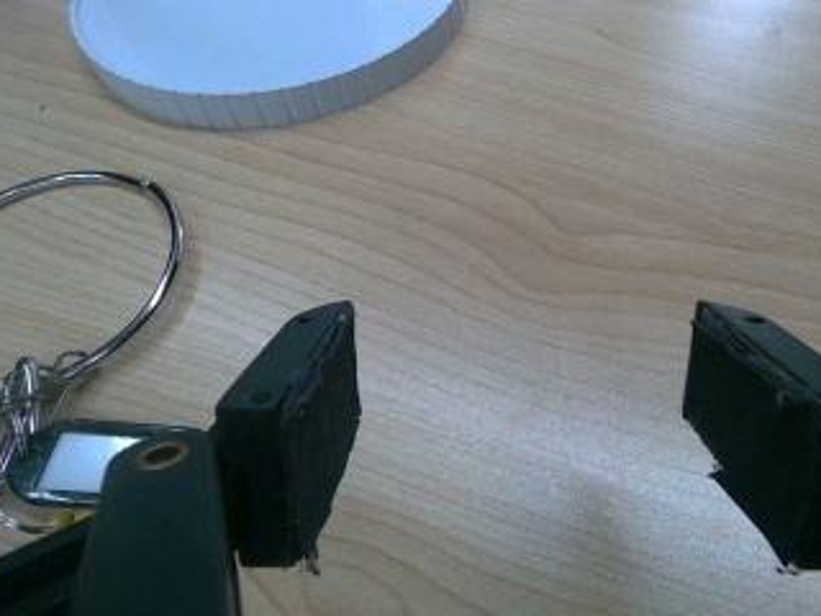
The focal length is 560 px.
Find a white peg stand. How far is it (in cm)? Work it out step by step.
Location: (211, 62)
Opposite edges: (93, 64), (429, 64)
Size in pixels = 429 - 93 = 336 px
Physical size ≈ 12.8 cm
Distance = focal length * physical size / size in pixels = 560 * 12.8 / 336 = 21.3 cm
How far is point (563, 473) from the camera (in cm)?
14.0
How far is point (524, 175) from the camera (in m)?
0.193
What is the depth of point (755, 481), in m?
0.079
